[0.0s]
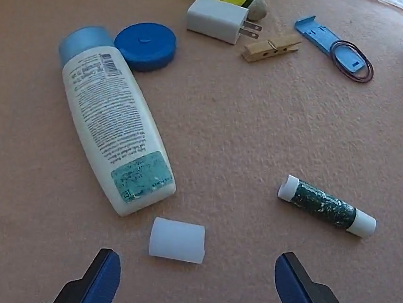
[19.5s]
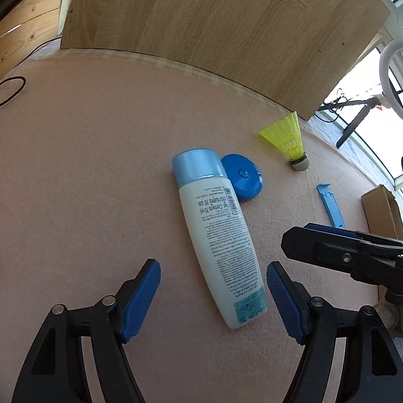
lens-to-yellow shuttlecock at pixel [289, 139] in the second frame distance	22 cm
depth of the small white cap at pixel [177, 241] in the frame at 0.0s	15 cm
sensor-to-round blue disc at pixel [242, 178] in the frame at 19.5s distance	18 cm
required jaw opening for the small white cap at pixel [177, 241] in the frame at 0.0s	3 cm
